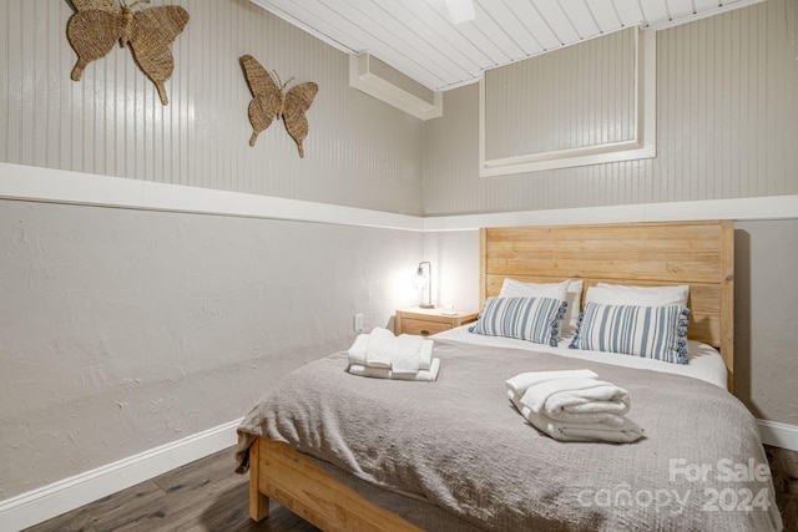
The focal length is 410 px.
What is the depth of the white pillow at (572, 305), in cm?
277.9
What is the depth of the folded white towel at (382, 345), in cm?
172.9
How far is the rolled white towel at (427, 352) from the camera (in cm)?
175.0
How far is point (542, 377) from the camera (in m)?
1.42
